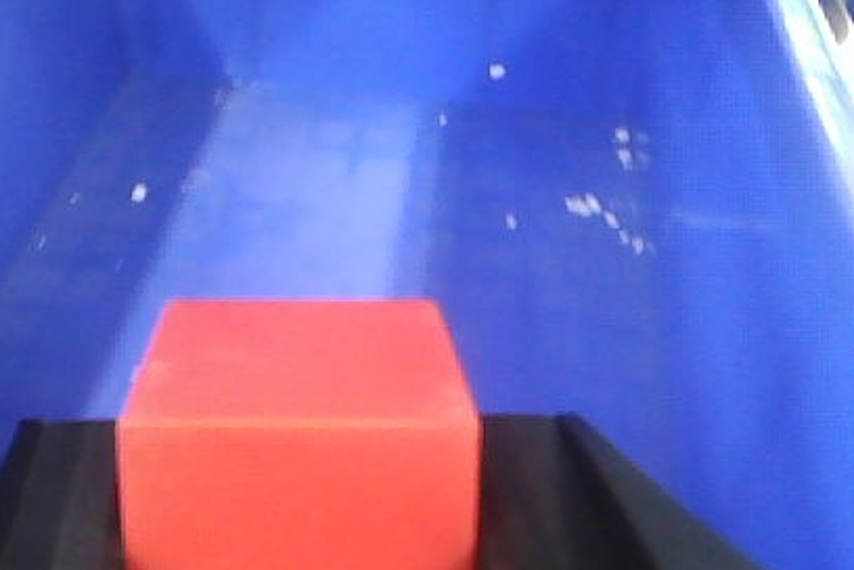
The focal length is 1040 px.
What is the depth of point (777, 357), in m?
0.323
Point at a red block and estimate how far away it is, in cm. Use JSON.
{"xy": [298, 506], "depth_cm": 9.8}
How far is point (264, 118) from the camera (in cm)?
61.7
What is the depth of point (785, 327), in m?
0.319
